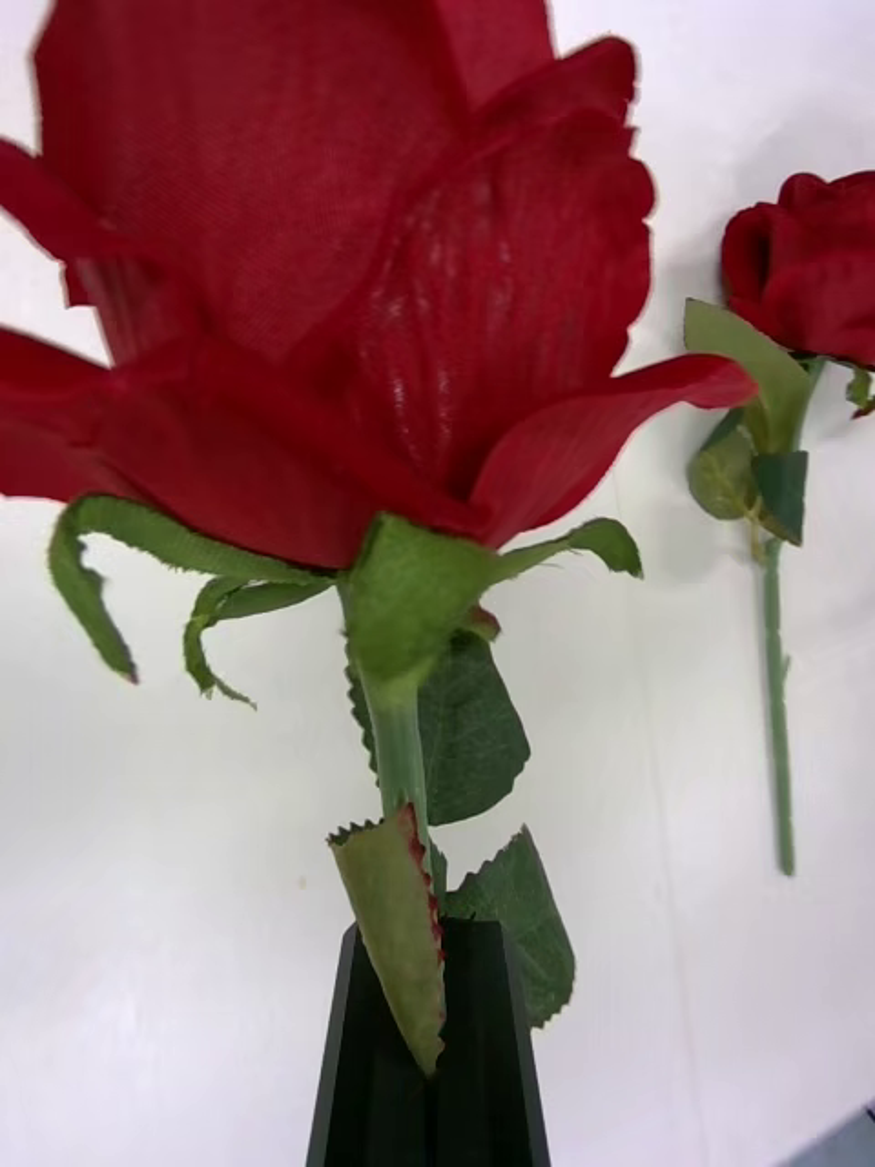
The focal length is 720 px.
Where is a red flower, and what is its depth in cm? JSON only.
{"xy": [810, 268], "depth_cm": 23.8}
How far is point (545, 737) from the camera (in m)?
0.293
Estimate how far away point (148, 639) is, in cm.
23.2
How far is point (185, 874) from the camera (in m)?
0.250
